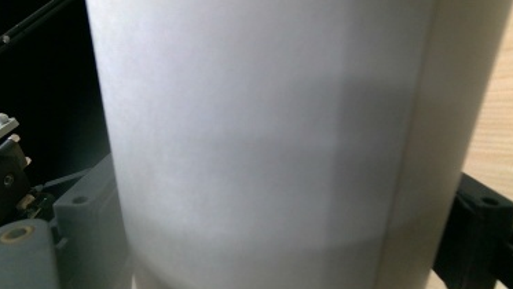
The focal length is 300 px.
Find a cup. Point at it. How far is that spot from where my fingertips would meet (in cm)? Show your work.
Where the fingertips would meet: pixel (262, 163), depth ≈ 11.2 cm
Cup: pixel (271, 134), depth ≈ 4.6 cm
Ahead = object depth − fingertip depth = 4.6 − 11.2 = -6.6 cm
Right of the fingertips ≈ -0.4 cm
Down from the fingertips ≈ -0.9 cm
Straight-line distance = √(ahead² + right² + down²) = √((-6.6)² + (-0.4)² + (-0.9)²) = 6.7 cm
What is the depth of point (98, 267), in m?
0.068
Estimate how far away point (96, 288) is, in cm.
6.9
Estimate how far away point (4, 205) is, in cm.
18.4
